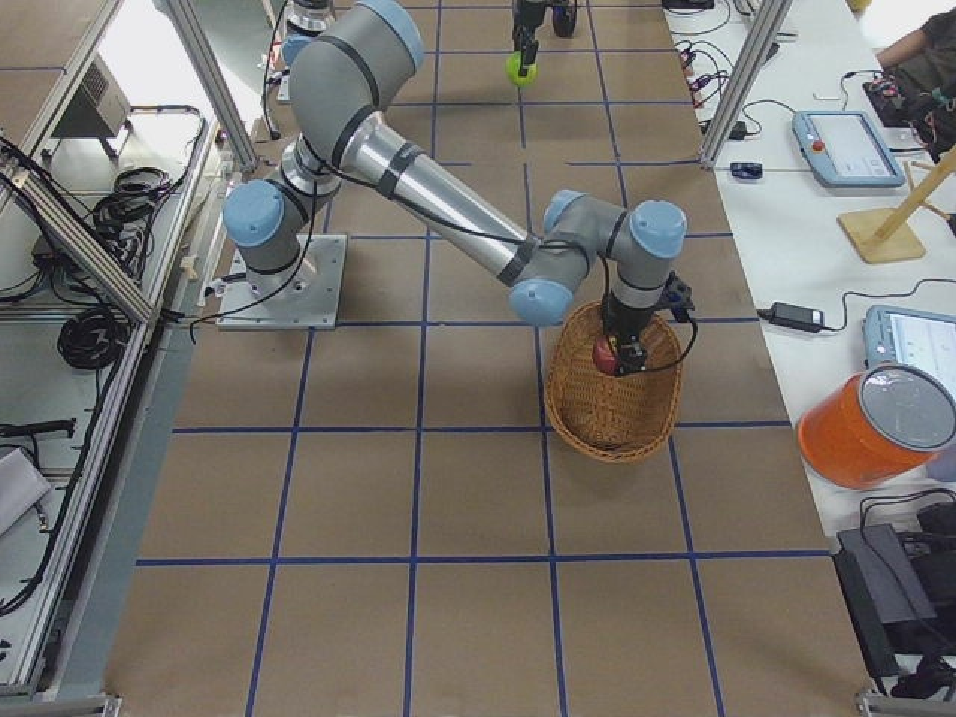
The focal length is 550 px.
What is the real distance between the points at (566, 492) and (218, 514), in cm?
62.6
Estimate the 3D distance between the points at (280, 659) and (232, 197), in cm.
80.7
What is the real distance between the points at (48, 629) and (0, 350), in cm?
97.1
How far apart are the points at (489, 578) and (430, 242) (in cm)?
74.9
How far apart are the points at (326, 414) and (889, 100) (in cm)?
181.1
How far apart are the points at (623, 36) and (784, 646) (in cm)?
165.8
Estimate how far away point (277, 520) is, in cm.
98.1
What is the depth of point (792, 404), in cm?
116.5
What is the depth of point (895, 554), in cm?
93.4
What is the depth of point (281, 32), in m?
1.33
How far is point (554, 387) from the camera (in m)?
1.04
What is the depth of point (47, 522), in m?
1.62
